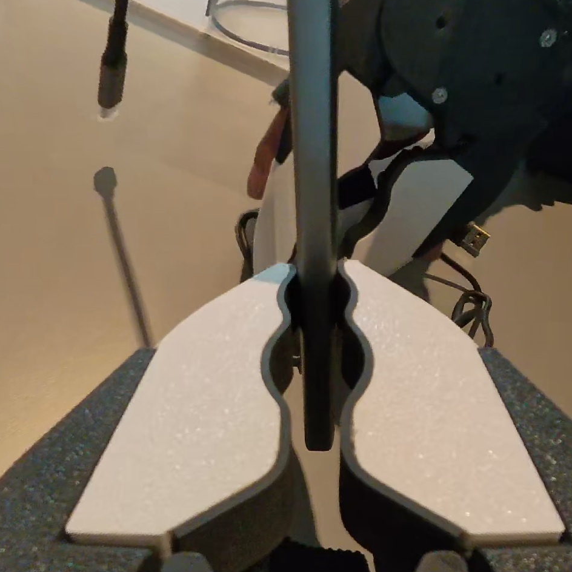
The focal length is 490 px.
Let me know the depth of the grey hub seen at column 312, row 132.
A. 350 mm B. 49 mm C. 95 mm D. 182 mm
C. 95 mm

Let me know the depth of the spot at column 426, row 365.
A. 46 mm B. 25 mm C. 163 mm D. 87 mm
D. 87 mm

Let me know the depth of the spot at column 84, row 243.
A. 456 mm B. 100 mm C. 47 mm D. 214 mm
D. 214 mm

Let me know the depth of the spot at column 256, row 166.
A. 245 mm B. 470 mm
A. 245 mm

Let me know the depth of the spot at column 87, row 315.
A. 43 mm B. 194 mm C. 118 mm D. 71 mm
B. 194 mm

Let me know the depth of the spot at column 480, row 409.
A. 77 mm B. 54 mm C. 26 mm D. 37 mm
A. 77 mm

